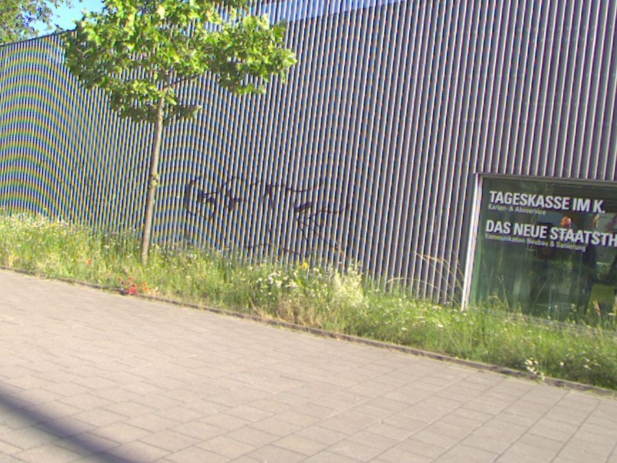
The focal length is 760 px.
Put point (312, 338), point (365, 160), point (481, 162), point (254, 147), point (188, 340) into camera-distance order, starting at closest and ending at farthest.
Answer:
point (188, 340) < point (312, 338) < point (481, 162) < point (365, 160) < point (254, 147)

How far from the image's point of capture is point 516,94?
1498 cm

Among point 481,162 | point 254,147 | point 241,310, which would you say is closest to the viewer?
point 241,310

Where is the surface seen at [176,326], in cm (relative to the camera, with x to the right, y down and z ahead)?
(-151, 105, 853)

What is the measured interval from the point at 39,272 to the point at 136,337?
15.0ft

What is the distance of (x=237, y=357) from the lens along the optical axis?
7329 mm

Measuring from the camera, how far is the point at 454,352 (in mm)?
8559

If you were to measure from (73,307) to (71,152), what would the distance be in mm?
13863

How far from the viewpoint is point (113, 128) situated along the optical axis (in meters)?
20.9

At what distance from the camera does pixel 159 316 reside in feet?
29.9

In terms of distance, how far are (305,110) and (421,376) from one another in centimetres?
1093

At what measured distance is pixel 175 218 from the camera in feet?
64.1

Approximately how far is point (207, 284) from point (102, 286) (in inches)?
62.4

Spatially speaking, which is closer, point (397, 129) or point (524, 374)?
point (524, 374)

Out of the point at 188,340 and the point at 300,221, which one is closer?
the point at 188,340

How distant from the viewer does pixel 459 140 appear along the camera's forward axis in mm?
15546

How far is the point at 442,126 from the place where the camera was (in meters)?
15.7

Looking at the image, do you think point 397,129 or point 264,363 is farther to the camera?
point 397,129

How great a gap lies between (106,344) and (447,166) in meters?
10.1

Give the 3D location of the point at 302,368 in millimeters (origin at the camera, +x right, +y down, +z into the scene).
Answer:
(-69, 1243, 7124)

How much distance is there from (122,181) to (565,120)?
11736mm

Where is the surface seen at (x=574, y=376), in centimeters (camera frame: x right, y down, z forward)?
(282, 149, 829)

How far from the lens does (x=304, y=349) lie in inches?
317
